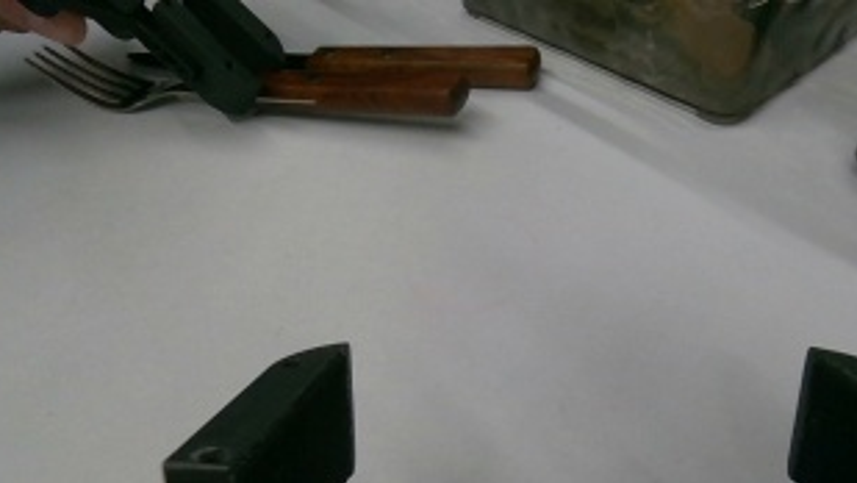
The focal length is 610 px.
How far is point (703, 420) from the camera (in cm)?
13.6
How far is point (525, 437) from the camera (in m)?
0.14
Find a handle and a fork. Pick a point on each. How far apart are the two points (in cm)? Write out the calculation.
Handle: at (495, 65), depth ≈ 22.5 cm
Fork: at (428, 92), depth ≈ 21.0 cm
Difference in the image plane ≈ 2.8 cm
Depth difference = 22.5 - 21.0 = 1.5 cm
Distance = √(difference in the image plane² + depth difference²) = √(2.8² + 1.5²) = 3.2 cm
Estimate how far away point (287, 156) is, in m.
0.22
